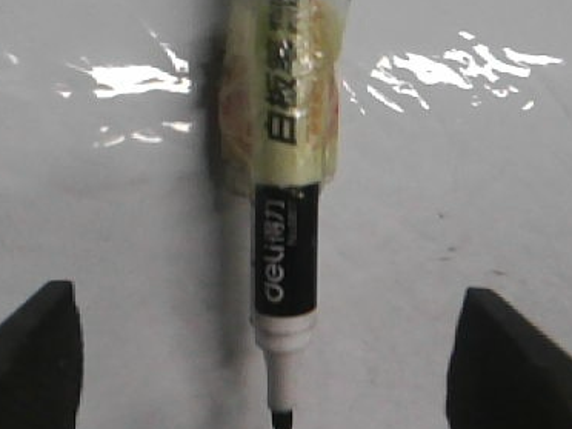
sideways offset of the marker at x=286, y=125 from fingertips - right 4 millimetres
the marker at x=286, y=125 approach depth from the jaw tips - 49 millimetres
